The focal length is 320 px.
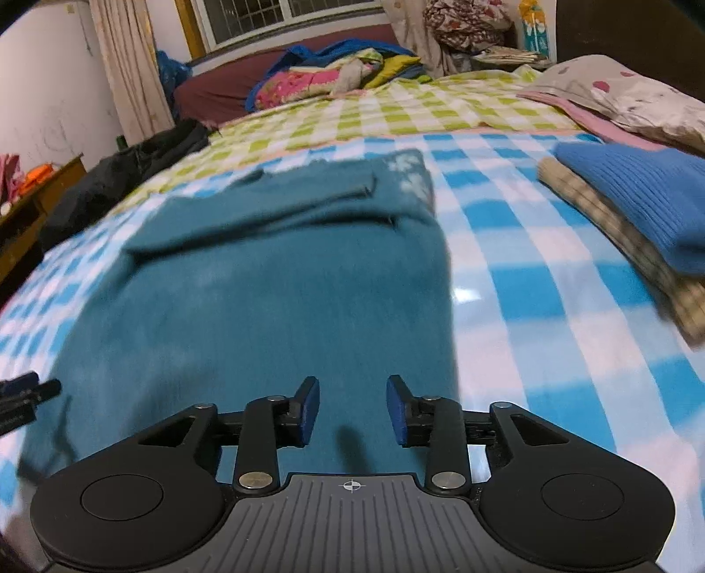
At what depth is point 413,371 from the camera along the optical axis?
0.201m

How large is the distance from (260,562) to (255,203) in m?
0.376

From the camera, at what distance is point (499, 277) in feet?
0.817

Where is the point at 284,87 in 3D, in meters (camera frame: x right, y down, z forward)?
(-0.376, -1.202, 1.498)

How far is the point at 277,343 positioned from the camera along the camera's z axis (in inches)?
9.30

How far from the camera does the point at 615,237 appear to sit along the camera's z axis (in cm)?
24.4

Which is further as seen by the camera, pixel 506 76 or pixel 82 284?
pixel 506 76

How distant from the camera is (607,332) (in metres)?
0.195

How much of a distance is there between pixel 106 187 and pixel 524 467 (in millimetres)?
1025

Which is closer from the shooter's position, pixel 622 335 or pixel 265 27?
pixel 622 335

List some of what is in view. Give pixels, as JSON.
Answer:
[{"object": "pillow", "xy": [626, 97]}, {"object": "blue knit", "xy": [639, 199]}]

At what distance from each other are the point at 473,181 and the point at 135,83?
7.948ft

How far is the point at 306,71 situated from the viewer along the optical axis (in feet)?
4.890

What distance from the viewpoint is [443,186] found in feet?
1.272

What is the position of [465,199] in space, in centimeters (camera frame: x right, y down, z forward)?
(13.0, -12.2, 34.9)

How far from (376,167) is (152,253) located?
0.313m

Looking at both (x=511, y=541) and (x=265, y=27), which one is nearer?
(x=511, y=541)

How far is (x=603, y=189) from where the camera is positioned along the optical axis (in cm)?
24.3
